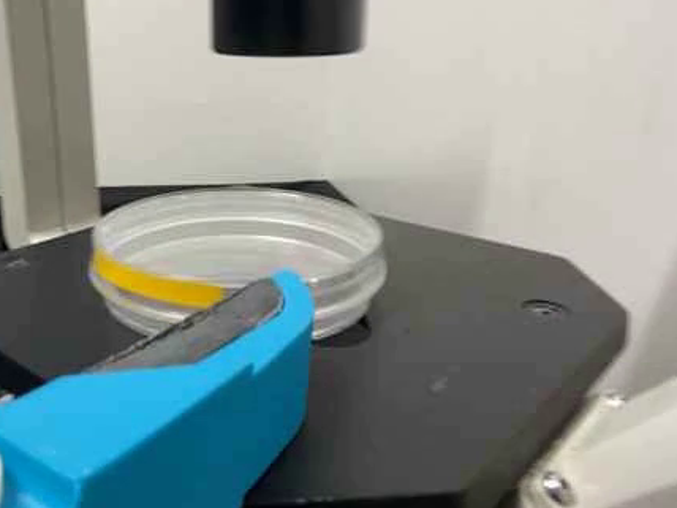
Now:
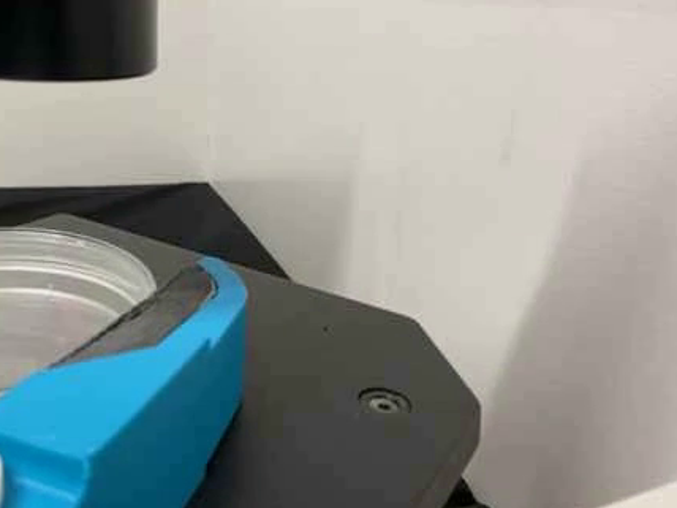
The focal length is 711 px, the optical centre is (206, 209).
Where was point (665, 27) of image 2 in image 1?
out of view
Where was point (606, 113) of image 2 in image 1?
out of view
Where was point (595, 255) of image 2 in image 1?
out of view
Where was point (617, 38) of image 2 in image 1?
out of view
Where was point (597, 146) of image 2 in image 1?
out of view
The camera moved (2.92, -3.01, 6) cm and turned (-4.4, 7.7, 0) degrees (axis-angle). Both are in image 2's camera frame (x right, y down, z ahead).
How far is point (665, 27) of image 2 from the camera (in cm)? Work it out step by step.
Same point in image 1: out of view, so can't triangulate
Depth ≈ 30.2 cm
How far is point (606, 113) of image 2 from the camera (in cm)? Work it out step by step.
Same point in image 1: out of view, so can't triangulate
Depth ≈ 33.4 cm
